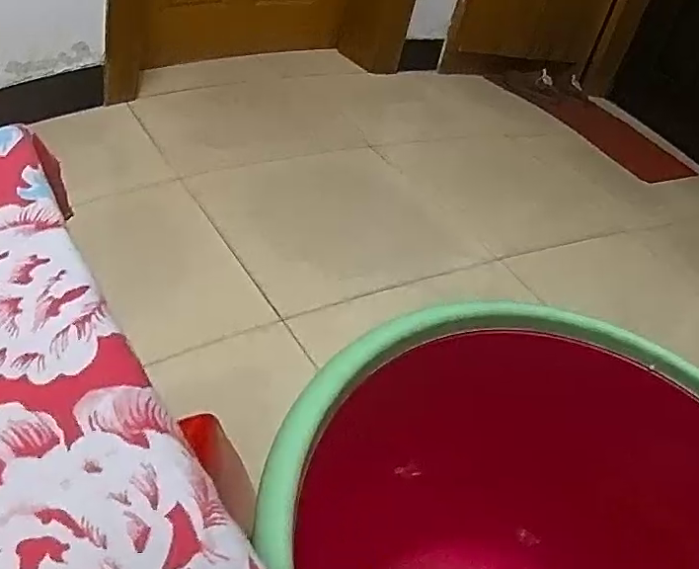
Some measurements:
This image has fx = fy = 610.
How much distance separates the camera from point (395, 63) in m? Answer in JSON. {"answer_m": 2.02}
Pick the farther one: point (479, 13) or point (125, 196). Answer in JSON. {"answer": "point (479, 13)"}
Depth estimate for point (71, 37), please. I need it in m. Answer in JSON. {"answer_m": 1.39}
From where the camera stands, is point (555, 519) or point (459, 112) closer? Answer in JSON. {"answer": "point (555, 519)"}
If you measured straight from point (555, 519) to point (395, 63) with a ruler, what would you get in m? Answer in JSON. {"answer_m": 1.91}
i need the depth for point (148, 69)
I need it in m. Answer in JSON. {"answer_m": 1.79}
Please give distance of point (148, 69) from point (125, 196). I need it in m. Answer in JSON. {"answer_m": 0.76}
